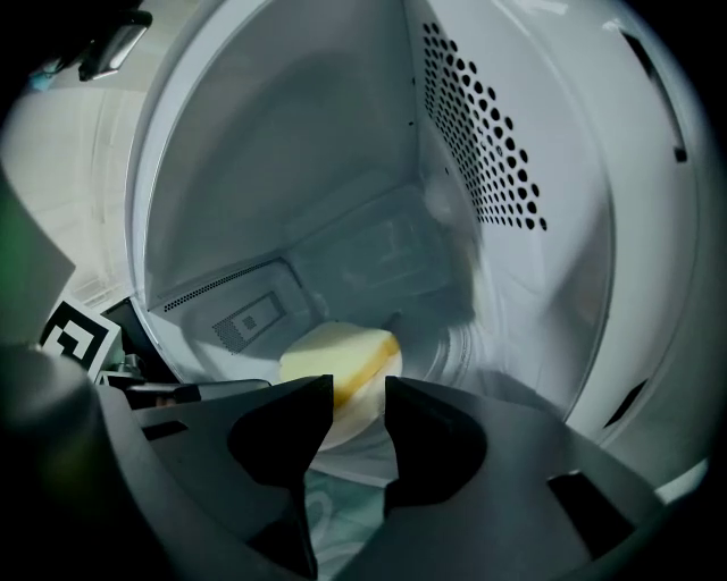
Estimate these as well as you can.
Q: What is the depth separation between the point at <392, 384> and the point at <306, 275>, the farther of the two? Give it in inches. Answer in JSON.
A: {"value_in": 10.1}
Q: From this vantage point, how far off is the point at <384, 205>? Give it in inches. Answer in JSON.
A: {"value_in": 9.5}
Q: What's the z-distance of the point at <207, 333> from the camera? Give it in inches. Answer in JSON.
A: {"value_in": 7.4}
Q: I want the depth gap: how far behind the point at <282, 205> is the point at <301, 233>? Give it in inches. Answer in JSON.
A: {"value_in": 3.8}
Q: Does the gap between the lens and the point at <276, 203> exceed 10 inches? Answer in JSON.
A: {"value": false}
